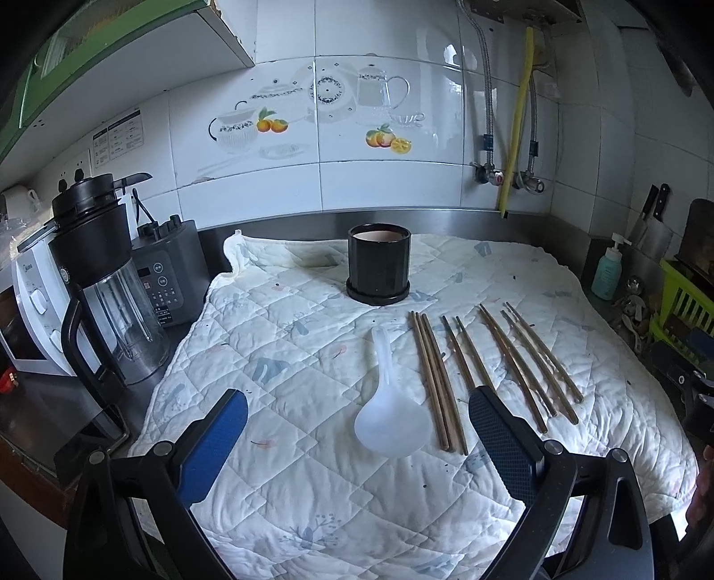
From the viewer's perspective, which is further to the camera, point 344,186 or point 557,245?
point 557,245

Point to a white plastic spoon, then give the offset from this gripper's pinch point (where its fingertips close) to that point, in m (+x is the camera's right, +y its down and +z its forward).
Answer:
[390,412], offset (0.036, 0.076, 0.150)

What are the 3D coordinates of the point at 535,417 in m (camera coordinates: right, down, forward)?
(0.204, 0.123, 0.250)

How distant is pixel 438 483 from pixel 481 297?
1.171 feet

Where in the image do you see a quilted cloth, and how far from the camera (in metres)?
(276, 357), 0.357 metres

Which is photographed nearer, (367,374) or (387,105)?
(367,374)

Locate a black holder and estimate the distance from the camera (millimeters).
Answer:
(378,263), 428 millimeters

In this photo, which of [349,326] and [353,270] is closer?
[349,326]

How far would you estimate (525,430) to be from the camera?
0.072m

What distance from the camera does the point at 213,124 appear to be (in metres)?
0.423

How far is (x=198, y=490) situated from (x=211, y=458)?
0.044 feet

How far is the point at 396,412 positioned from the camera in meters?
0.281

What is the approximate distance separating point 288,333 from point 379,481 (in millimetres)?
252

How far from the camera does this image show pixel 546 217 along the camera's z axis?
63.2 cm

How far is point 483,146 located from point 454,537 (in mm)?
734

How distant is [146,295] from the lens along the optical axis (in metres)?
0.333

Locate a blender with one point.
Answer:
(101, 285)

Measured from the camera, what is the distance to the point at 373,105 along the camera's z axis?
1.517ft

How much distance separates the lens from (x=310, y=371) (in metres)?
0.335

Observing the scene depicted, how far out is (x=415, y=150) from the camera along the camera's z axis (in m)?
0.528

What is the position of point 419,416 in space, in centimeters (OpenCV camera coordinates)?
(6.6, 11.3, 27.5)
